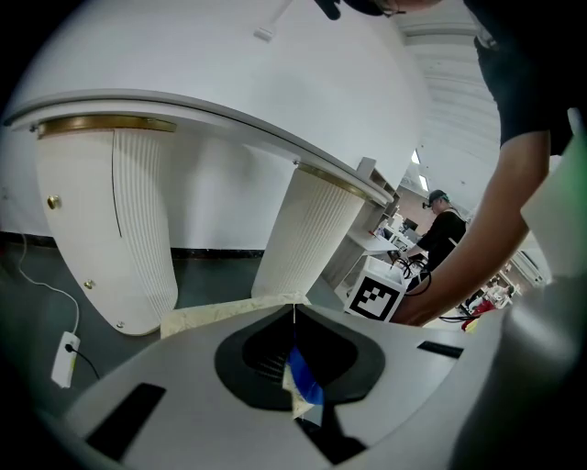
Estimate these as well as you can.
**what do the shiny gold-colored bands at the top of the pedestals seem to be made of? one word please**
metal

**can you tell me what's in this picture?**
it's a wide-angle view of a bright indoor room with a table on ribbed white pedestals, a person's arm close to the camera, and someone in a cap and dark top in the background.

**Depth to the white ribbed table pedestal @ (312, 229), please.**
Depth: 18.4 inches.

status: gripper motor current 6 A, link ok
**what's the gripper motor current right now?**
it's 6 A

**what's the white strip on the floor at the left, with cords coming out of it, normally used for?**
it's used to plug in electrical devices.

